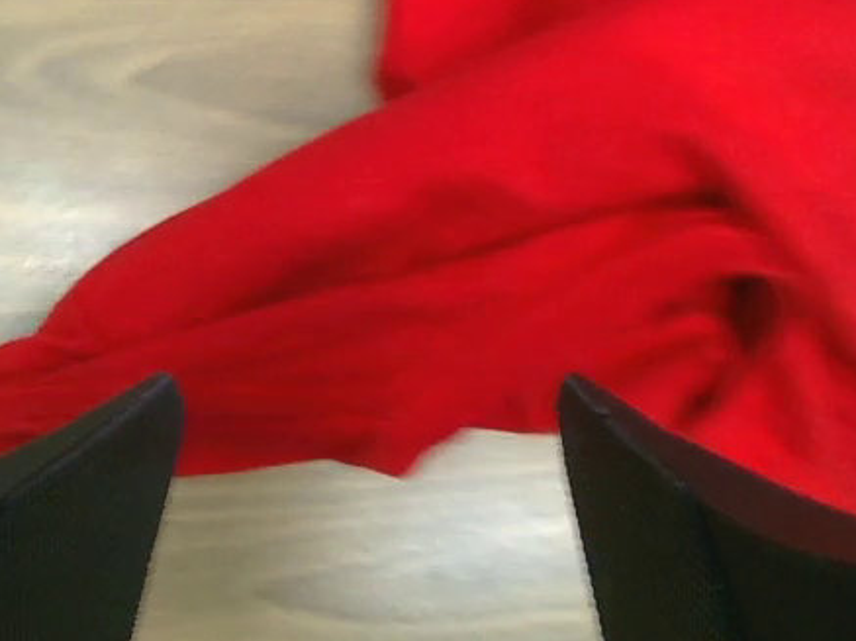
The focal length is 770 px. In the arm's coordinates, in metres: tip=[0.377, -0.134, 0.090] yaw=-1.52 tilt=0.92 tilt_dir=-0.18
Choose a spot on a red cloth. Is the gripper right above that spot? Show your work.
Red cloth: at (686, 157)
Where the gripper would land: (312, 370)
Error right in the picture ≈ 0.098 m
Error up in the picture ≈ 0.056 m
Picture right, in the arm's axes = (cos(yaw), sin(yaw)) = (cos(-1.52), sin(-1.52)) = (0.051, -0.999)
Picture up, in the arm's axes = (-sin(yaw), cos(yaw)) = (0.999, 0.051)
Move = error right × picture right + error up × picture up = 0.098 × (0.051, -0.999) + 0.056 × (0.999, 0.051) = (0.061, -0.095) m
Goal = tip + move = (0.377, -0.134) + (0.061, -0.095) = (0.438, -0.229) m
Distance to move = √(0.061² + (-0.095)²) = 0.113 m
Lined up (within 0.02 m)? 0.113 ≥ 0.02, so no
